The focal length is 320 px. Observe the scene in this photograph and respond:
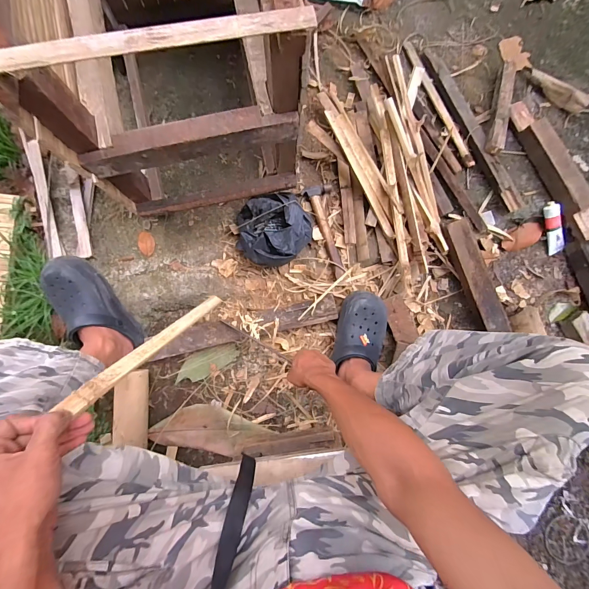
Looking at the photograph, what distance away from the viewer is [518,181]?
83.7 centimetres

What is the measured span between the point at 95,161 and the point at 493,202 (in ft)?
2.902

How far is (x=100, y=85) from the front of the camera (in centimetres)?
54.2

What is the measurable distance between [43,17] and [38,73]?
213 millimetres

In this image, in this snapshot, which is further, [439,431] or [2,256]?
[2,256]

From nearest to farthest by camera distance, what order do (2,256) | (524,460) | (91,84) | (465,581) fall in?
(465,581), (524,460), (91,84), (2,256)

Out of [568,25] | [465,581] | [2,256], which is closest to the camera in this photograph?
[465,581]

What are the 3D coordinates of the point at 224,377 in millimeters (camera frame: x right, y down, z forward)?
(-173, 208, 812)

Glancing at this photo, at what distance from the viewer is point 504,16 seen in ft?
2.881

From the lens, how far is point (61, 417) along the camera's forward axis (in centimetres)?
30.9

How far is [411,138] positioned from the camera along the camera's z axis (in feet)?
2.452

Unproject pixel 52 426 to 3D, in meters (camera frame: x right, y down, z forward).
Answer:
(-0.220, 0.120, 0.300)

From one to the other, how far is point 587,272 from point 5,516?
1156 mm

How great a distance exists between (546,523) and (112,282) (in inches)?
49.06

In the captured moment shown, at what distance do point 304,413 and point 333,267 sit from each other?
370mm

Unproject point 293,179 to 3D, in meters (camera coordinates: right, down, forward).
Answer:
(-0.001, -0.264, 0.743)

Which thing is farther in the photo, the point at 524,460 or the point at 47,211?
the point at 47,211

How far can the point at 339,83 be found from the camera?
86.2cm

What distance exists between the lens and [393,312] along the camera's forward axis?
790 mm

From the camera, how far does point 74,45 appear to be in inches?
13.89

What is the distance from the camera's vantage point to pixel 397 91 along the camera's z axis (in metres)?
0.723

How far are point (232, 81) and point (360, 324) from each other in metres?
0.705

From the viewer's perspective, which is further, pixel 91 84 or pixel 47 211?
pixel 47 211
